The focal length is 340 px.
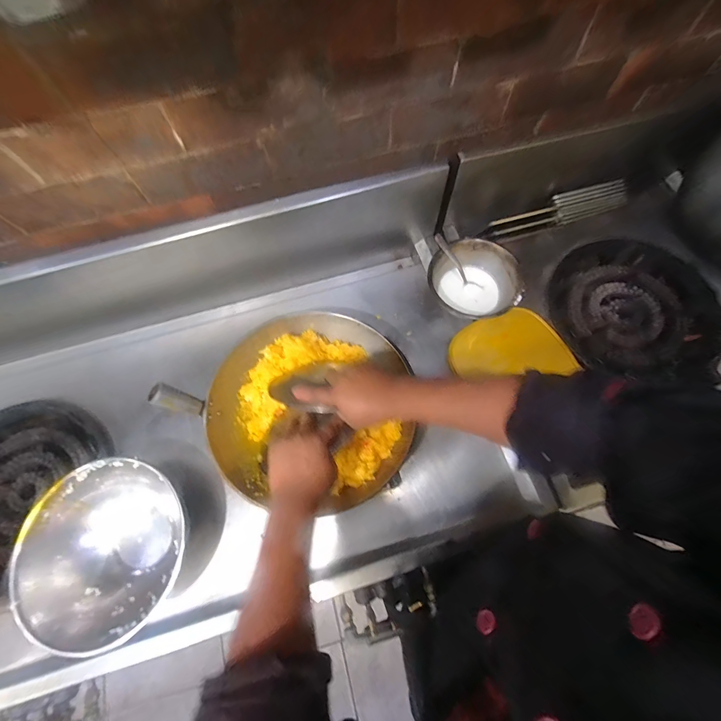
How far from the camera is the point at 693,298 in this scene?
69.2 centimetres

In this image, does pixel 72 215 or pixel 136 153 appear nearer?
pixel 136 153

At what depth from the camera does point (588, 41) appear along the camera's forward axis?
0.517 m

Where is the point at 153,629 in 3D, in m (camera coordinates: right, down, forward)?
(-0.347, 0.452, 0.567)

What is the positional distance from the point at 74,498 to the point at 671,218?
1.305m

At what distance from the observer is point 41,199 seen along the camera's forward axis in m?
0.511

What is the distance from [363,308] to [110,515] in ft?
1.963

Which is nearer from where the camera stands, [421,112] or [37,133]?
[37,133]

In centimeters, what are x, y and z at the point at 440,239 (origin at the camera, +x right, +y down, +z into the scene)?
(15.7, -23.7, 66.3)

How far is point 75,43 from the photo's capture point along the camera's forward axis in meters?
0.365

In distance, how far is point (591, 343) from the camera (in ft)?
2.277

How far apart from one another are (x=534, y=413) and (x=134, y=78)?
23.56 inches

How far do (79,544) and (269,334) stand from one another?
1.504ft

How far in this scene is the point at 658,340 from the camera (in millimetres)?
660

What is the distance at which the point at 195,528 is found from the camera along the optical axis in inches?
24.19

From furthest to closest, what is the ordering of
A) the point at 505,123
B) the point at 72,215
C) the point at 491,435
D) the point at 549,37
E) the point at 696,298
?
the point at 696,298 → the point at 505,123 → the point at 72,215 → the point at 549,37 → the point at 491,435

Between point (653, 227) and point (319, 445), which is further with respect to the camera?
point (653, 227)

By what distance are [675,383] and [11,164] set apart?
3.698 feet

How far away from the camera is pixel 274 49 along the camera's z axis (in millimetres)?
417

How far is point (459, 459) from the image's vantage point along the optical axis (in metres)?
0.622

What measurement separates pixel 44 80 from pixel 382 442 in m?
0.626

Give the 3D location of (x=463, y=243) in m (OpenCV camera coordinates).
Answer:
(0.206, -0.233, 0.675)

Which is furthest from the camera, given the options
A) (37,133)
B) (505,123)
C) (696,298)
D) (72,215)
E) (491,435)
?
(696,298)
